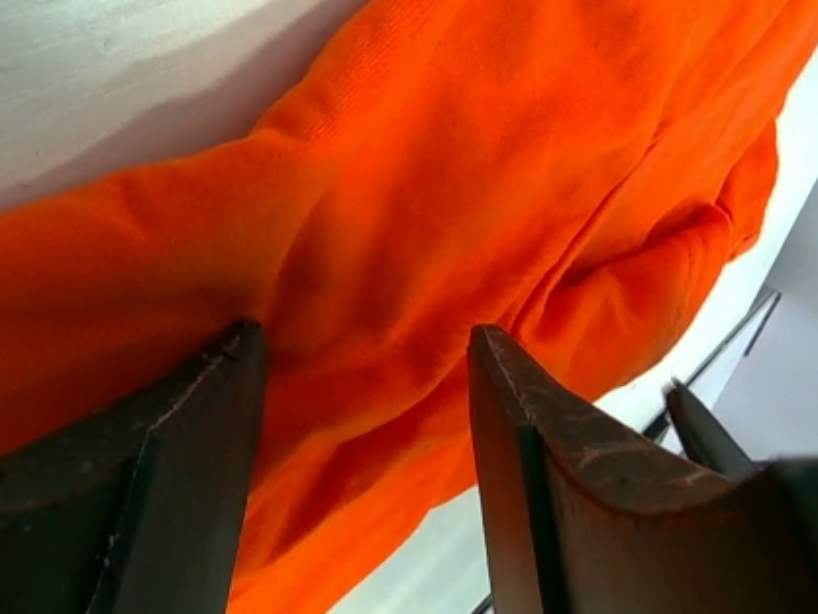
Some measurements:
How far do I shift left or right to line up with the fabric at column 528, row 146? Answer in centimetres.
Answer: About 3.3 centimetres right.
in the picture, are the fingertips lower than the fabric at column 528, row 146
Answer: Yes.
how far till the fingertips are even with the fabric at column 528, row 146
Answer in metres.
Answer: Something like 0.034 metres.
